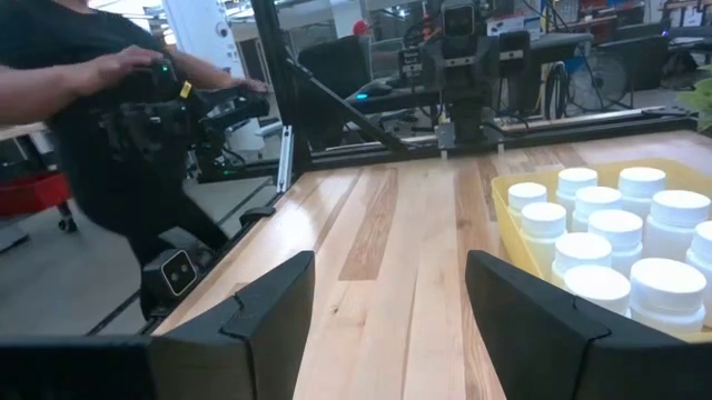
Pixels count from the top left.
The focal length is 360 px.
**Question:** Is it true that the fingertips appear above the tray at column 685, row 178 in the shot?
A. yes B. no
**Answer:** B

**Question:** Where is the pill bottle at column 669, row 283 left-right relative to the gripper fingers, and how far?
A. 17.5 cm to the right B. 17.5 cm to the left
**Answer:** A

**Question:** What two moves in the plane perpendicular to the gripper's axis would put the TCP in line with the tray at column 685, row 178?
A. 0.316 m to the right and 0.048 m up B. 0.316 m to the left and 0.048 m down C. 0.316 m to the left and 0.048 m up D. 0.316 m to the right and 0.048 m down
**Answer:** D

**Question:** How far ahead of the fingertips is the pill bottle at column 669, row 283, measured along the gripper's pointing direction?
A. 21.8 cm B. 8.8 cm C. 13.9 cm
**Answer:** B

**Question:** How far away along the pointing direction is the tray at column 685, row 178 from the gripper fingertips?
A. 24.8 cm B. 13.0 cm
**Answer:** A

